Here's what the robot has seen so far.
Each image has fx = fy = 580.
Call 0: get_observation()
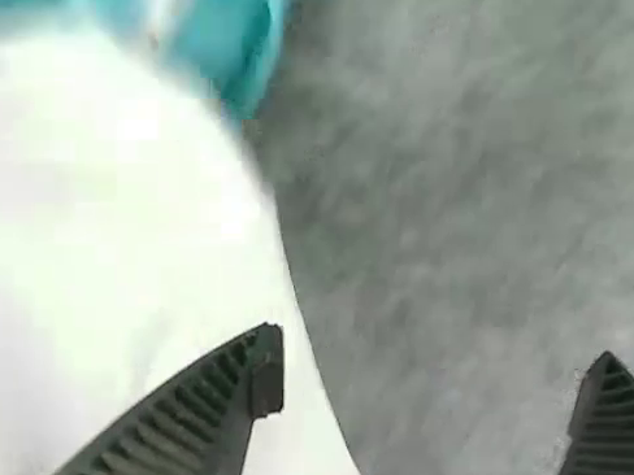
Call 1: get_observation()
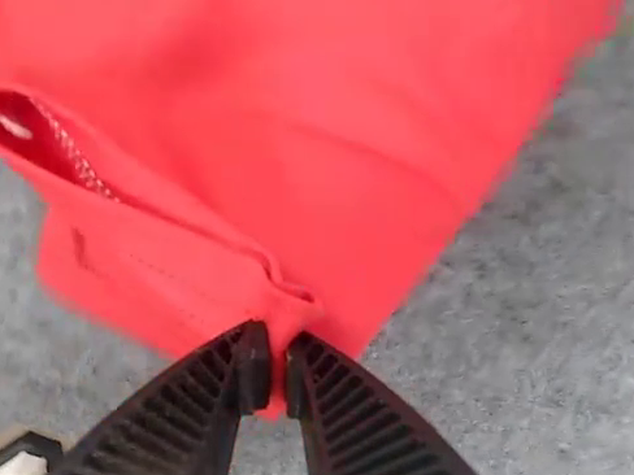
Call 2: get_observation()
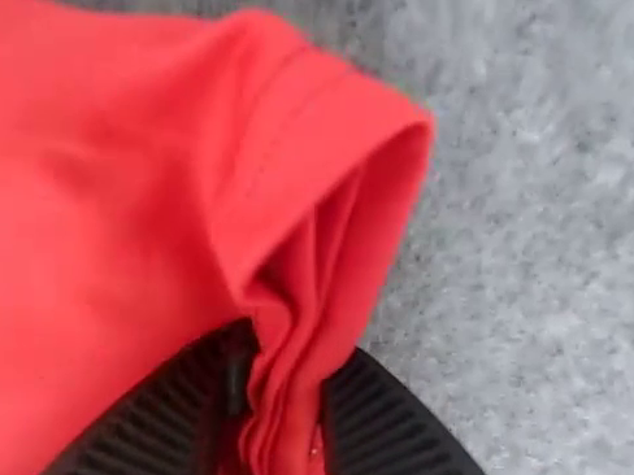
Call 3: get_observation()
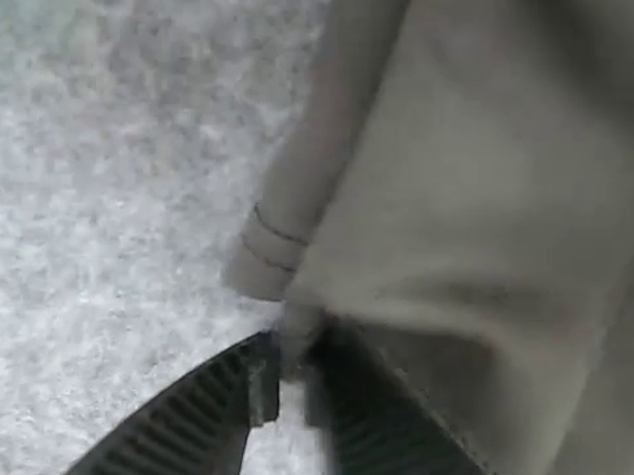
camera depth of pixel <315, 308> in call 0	8.7 in
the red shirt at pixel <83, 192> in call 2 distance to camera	4.2 in
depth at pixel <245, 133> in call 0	8.1 in
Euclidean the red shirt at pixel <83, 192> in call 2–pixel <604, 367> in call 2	4.2 in
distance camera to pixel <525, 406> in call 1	9.6 in
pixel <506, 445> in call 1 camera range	9.8 in
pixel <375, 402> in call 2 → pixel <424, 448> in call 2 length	0.5 in
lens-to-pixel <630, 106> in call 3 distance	3.7 in
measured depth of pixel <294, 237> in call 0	8.4 in
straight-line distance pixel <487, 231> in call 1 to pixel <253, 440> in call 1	5.0 in
